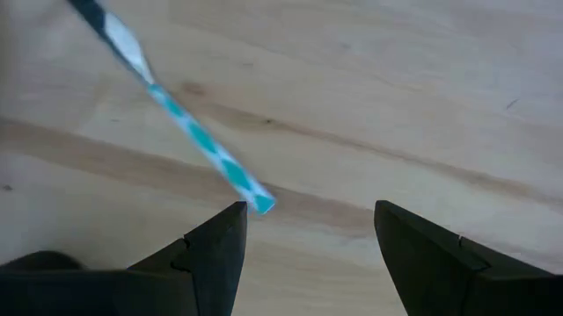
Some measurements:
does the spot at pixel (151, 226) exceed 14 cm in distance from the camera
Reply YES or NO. YES
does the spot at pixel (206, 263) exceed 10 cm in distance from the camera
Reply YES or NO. NO
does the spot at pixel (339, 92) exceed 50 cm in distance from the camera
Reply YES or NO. NO
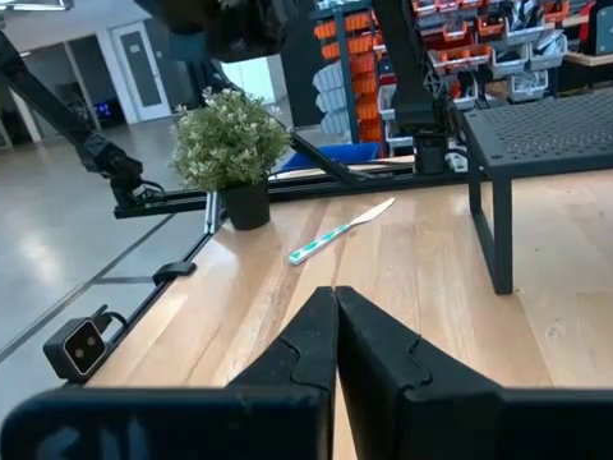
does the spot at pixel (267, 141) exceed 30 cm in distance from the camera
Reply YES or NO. YES
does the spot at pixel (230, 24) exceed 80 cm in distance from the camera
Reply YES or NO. NO
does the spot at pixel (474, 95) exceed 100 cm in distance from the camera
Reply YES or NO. YES
